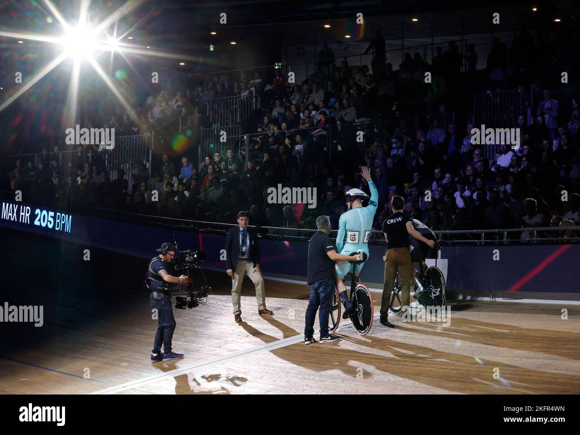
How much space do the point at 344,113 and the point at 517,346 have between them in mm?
10112

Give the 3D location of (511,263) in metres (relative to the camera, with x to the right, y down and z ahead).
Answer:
(4.05, 0.84, 12.13)

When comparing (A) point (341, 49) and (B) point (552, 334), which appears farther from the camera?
(A) point (341, 49)

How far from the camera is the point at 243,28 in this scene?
22630 mm

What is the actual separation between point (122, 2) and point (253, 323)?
14.5m

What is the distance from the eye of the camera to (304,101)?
19.5 m

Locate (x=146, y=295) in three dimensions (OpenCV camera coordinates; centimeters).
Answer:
(-291, 159, 1349)

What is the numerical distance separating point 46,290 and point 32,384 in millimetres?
6268

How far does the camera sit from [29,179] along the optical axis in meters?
22.7

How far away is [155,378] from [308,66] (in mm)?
17006

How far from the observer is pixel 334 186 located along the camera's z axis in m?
15.9

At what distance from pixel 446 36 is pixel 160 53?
10.8 metres

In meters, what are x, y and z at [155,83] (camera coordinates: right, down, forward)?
(-5.15, -5.11, 25.48)

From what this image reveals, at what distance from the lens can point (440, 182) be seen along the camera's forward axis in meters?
14.1

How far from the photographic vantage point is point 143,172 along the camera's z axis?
20.4 m

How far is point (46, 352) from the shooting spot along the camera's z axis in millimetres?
9620

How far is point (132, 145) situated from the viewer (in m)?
21.7

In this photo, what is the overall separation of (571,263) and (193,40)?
17.2 meters

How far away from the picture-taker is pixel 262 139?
18.9m
